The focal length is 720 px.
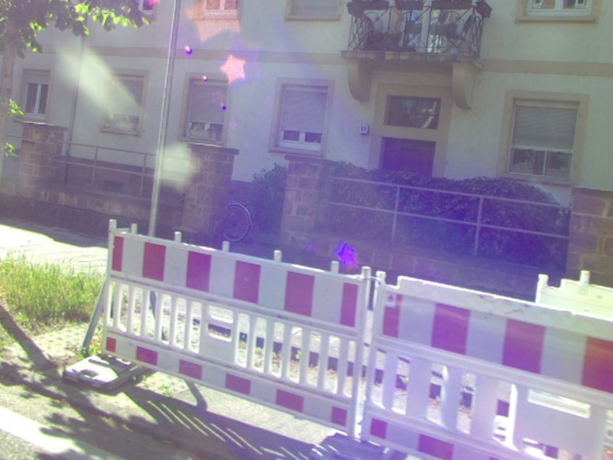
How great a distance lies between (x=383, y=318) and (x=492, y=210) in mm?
2038

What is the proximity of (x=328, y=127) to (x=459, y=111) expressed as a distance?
9.68ft

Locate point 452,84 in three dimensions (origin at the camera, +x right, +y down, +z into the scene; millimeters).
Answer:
(2992, -2896, 14812)

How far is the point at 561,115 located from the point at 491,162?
1.56 meters

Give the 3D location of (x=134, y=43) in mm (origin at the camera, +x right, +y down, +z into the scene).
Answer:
(-4629, -4809, 18661)

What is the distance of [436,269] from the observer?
880 centimetres

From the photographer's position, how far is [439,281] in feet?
28.6

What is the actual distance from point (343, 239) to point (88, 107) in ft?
41.5

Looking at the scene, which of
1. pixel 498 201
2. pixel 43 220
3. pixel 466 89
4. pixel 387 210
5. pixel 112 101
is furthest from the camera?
pixel 112 101

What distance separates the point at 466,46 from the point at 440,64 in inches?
24.3

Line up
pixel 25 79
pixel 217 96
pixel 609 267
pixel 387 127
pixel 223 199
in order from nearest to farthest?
pixel 609 267 < pixel 223 199 < pixel 387 127 < pixel 217 96 < pixel 25 79

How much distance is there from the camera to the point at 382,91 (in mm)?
15480

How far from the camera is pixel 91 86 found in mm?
19486

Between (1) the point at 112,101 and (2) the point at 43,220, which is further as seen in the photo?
(1) the point at 112,101

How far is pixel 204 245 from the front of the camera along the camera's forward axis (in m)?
10.3

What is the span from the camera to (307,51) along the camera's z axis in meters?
16.3

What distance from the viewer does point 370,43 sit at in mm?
15255

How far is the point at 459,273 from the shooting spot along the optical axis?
8.65 m

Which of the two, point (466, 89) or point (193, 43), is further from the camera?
point (193, 43)

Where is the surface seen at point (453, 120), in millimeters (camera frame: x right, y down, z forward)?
(2994, -2179, 14806)

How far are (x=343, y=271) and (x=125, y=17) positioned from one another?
410 cm

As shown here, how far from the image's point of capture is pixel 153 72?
1842 cm

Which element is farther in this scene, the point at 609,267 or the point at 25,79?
the point at 25,79
